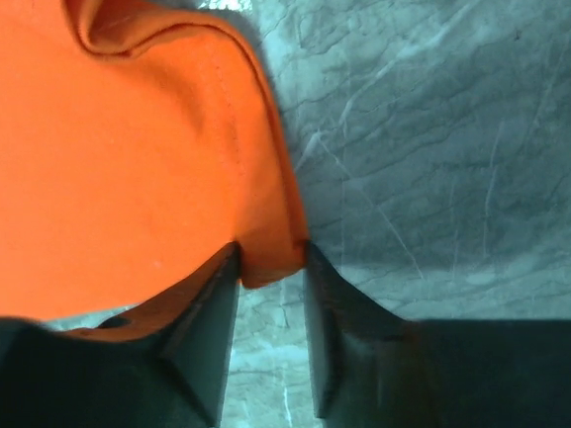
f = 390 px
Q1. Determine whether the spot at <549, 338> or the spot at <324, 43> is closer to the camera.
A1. The spot at <549, 338> is closer to the camera.

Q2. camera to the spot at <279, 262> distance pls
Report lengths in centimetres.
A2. 14.7 centimetres from the camera.

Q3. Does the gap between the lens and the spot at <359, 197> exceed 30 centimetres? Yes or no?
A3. No

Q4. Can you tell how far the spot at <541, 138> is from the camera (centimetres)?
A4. I'd say 11.8 centimetres.

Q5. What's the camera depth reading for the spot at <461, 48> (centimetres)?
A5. 10.9 centimetres.

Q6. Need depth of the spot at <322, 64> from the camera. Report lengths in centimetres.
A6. I'd estimate 11.8 centimetres.

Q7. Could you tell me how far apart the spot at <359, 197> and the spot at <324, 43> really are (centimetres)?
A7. I'd say 5.2 centimetres.

